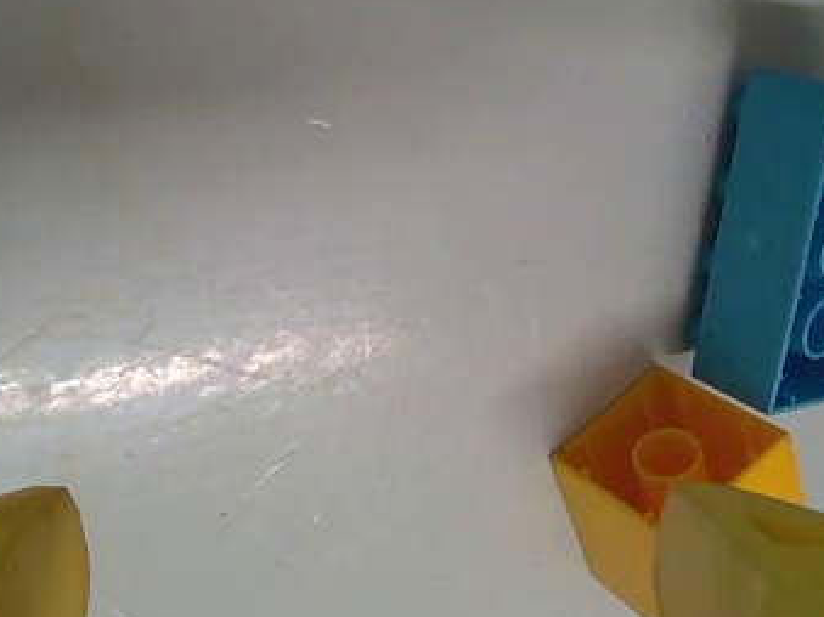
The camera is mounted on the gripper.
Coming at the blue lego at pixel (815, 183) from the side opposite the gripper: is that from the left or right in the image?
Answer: right
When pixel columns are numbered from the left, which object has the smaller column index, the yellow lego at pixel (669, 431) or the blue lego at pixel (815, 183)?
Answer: the yellow lego
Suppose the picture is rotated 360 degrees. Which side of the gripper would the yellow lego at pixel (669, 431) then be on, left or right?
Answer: right
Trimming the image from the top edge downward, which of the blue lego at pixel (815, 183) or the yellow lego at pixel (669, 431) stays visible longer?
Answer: the yellow lego
